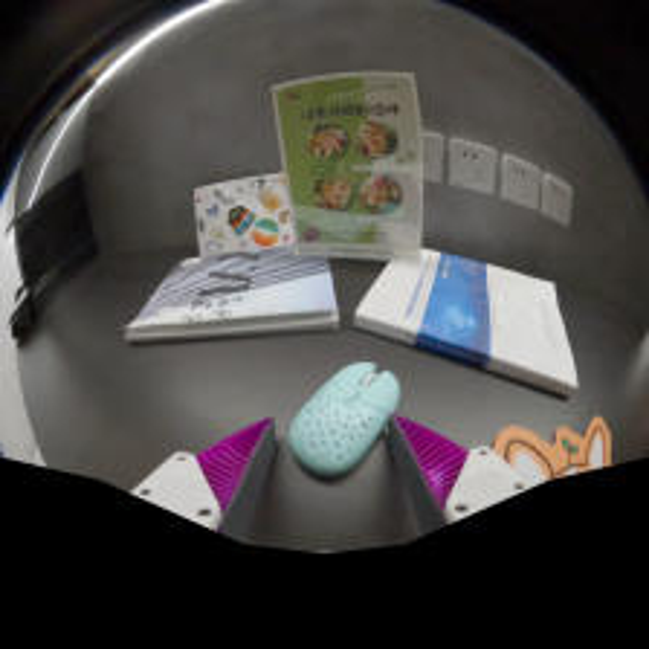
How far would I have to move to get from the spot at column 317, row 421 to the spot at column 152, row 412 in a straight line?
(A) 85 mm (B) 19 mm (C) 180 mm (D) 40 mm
C
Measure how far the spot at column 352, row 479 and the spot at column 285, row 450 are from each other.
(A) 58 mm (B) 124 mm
A
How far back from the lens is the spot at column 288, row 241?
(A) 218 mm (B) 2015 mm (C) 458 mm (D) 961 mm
C
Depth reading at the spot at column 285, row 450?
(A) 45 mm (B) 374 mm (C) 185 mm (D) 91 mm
C
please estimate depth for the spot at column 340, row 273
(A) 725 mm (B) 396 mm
B
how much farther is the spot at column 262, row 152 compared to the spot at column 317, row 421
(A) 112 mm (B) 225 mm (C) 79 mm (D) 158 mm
B
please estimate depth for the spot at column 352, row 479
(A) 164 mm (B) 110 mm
A
